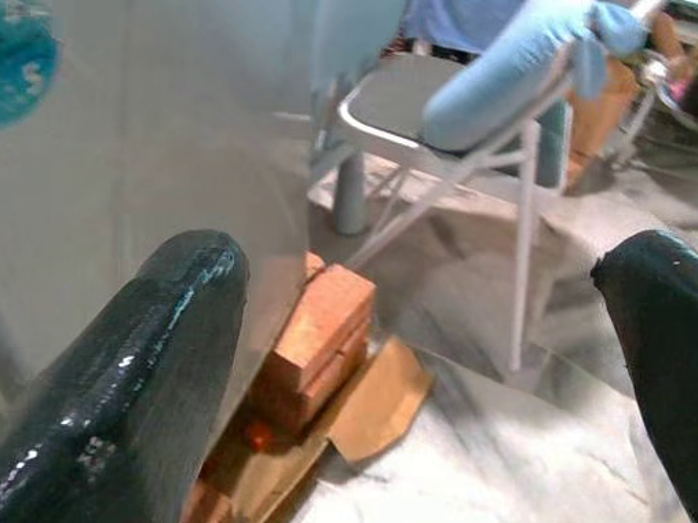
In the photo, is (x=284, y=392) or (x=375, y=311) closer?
(x=284, y=392)

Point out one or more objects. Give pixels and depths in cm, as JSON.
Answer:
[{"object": "chair", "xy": [493, 113], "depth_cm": 73.9}]

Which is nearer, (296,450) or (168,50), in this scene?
(168,50)

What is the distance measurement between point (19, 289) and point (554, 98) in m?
0.64

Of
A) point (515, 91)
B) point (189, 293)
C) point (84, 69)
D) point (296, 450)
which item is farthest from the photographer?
point (296, 450)

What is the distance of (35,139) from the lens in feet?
0.96

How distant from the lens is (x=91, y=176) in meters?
0.34

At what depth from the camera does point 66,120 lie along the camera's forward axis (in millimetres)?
308

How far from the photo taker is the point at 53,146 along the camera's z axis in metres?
0.30

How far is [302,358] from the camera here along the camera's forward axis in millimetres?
806

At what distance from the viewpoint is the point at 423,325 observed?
111.2 centimetres

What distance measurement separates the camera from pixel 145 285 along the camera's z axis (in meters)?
0.08

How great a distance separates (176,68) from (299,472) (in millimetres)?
605

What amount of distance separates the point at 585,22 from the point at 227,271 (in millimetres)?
707

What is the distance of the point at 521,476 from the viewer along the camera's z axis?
903 millimetres

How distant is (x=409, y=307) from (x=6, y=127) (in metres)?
0.93

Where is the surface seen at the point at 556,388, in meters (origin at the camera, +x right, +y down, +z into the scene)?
(0.385, 0.235, 1.031)

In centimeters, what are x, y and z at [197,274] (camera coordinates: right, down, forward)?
(-2.1, 0.2, 8.1)
